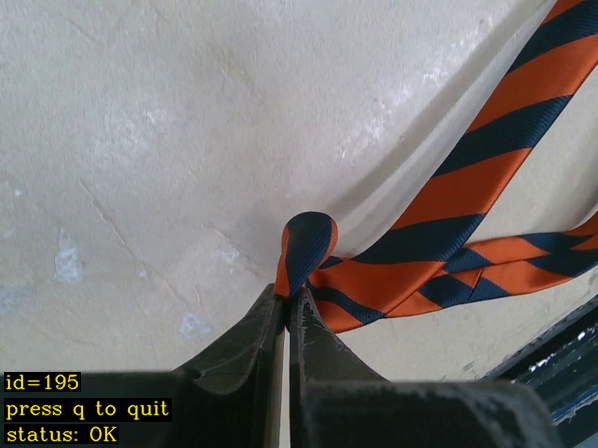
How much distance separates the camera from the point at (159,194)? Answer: Around 19.0 cm
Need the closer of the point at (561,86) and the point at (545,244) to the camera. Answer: The point at (561,86)
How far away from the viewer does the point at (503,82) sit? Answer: Around 19.1 cm
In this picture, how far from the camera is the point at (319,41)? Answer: Around 17.3 cm
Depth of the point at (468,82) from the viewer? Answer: Around 19.1 cm
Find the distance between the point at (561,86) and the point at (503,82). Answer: Around 2.5 cm
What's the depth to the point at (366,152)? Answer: Around 19.7 cm
